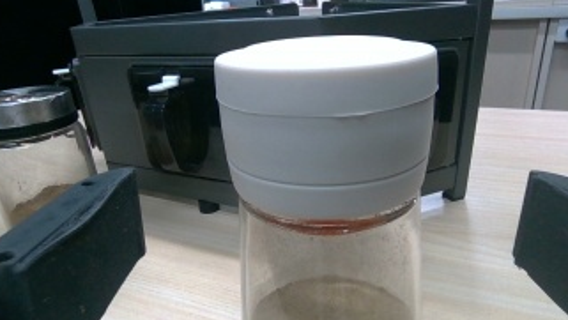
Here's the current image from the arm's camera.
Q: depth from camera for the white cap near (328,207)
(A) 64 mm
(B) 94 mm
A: (B)
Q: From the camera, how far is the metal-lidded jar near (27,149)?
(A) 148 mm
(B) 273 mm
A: (B)
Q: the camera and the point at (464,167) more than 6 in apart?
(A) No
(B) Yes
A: (B)
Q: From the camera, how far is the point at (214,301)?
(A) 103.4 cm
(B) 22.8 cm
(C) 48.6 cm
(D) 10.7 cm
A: (B)
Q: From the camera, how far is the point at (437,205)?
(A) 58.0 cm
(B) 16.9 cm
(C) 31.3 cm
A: (C)
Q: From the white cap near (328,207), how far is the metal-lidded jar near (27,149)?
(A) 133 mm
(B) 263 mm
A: (B)
